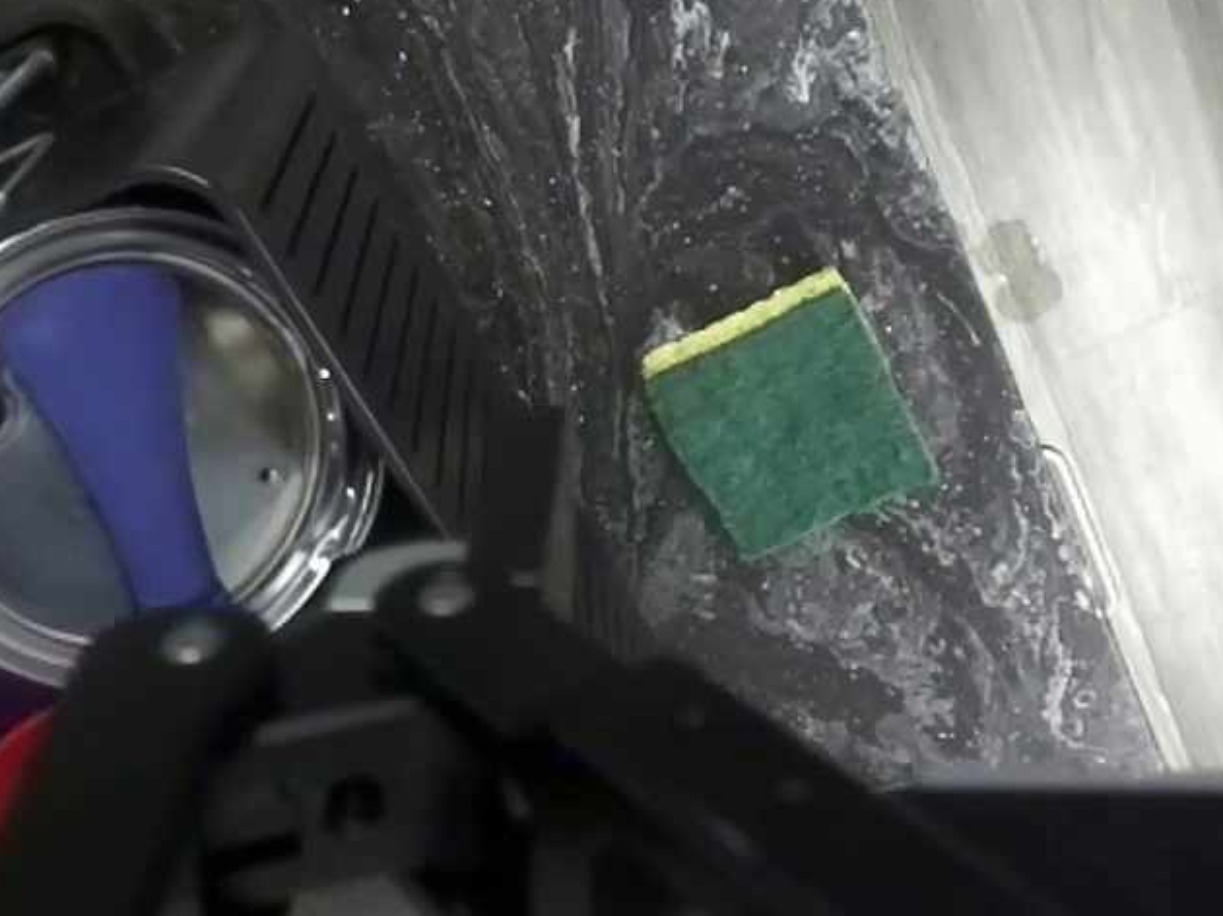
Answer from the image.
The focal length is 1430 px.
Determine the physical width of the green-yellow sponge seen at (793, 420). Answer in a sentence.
The green-yellow sponge seen at (793, 420) has a width of 7.4 cm.

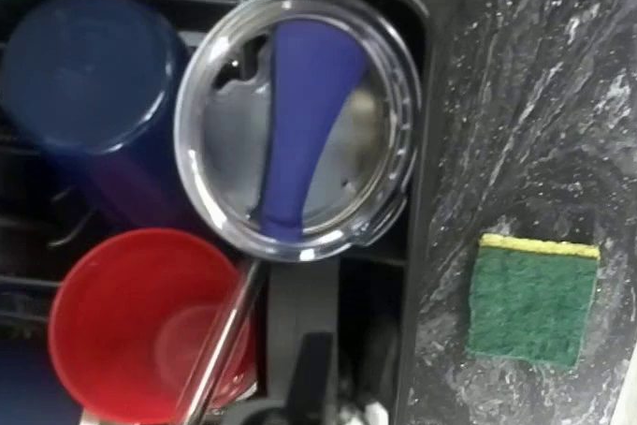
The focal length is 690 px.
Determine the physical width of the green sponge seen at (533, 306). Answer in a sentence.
The green sponge seen at (533, 306) has a width of 7.3 cm.

